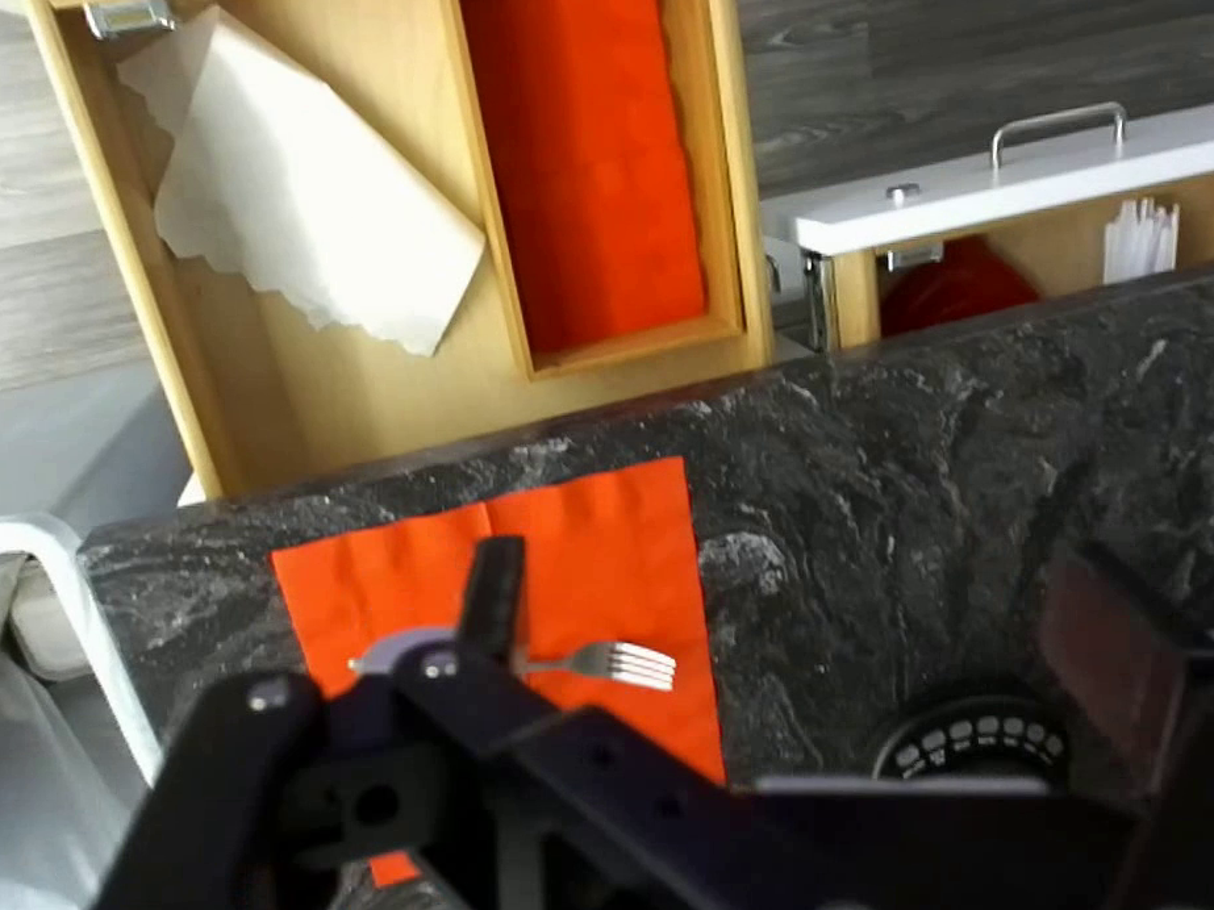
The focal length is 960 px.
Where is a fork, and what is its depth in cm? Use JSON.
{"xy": [624, 662], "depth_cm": 61.6}
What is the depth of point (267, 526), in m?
0.538
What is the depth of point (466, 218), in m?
0.643
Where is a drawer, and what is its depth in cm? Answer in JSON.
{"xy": [303, 403], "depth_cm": 66.8}
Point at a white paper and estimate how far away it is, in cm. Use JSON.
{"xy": [296, 201], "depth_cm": 61.8}
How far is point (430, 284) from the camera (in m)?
0.652
